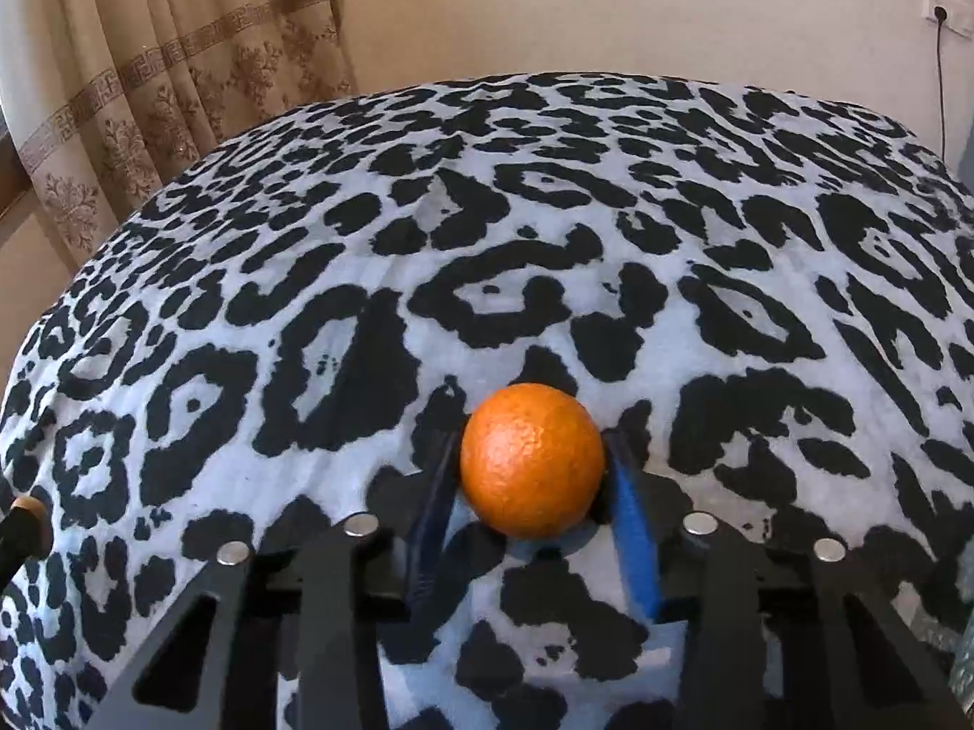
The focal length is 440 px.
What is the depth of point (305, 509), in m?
0.121
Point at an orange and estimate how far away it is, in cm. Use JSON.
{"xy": [533, 445], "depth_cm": 9.5}
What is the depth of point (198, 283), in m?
0.198
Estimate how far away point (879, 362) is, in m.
0.127
